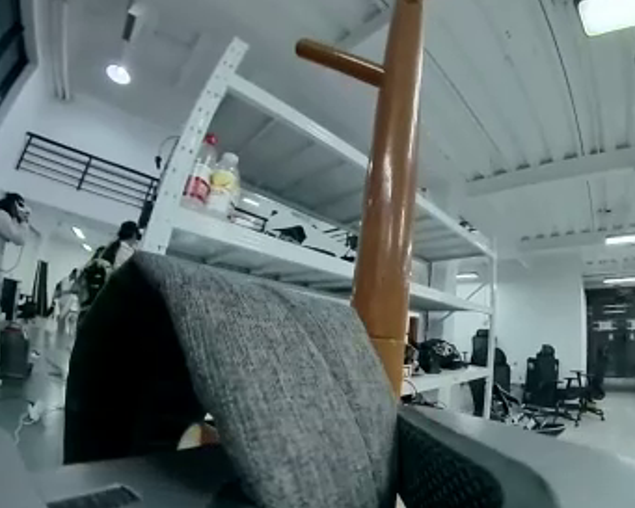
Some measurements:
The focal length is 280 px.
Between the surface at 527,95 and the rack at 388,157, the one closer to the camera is the rack at 388,157.
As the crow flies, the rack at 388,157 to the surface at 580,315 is 5.45 meters.
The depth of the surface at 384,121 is 0.17 meters.
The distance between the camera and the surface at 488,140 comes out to 1.99 meters.
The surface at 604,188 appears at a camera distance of 1.94 meters.
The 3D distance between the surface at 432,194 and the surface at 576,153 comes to 1.47 meters.
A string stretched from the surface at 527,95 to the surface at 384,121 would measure 2.13 meters.
